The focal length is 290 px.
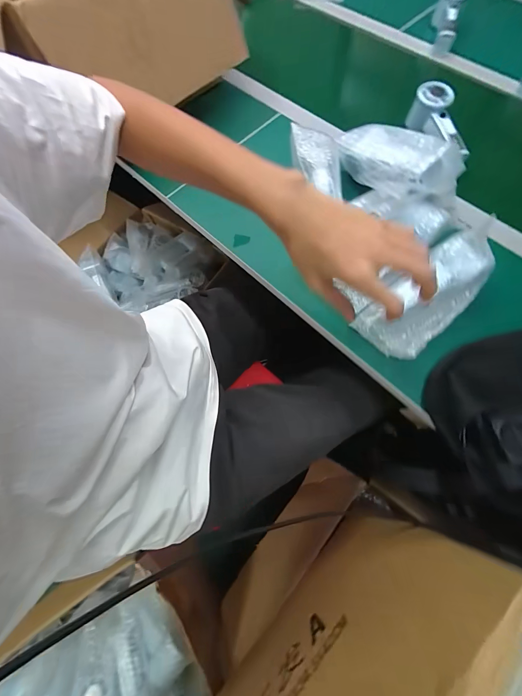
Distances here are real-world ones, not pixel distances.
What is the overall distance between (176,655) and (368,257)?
815 millimetres

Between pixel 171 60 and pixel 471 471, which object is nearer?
pixel 471 471

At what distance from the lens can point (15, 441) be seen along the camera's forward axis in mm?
240

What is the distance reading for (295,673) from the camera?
1.249 ft

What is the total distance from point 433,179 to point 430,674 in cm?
52.8

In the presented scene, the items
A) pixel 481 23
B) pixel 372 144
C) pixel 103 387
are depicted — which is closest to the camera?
pixel 103 387

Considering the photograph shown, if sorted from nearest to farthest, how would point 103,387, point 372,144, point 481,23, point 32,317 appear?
point 32,317, point 103,387, point 372,144, point 481,23

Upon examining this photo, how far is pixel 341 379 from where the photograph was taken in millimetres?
451

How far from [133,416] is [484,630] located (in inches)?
15.11

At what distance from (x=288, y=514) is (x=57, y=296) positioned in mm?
740

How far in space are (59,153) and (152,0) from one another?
0.368 meters

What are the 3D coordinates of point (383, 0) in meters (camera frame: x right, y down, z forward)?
(0.338, -0.968, 0.740)

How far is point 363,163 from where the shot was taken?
0.426 metres

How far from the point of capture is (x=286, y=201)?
255 millimetres

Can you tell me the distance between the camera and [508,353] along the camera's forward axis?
37.2cm

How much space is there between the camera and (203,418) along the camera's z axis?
41.6 centimetres

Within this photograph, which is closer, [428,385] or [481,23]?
[428,385]

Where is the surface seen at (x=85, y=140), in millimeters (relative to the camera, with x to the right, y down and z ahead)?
(-152, -180, 232)

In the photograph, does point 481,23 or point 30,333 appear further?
point 481,23

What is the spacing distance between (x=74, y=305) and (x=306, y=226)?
0.715ft

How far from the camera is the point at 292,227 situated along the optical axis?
0.845 ft

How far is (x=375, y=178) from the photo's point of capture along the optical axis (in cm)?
40.4

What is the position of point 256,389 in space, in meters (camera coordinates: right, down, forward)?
(-0.009, 0.064, 0.477)
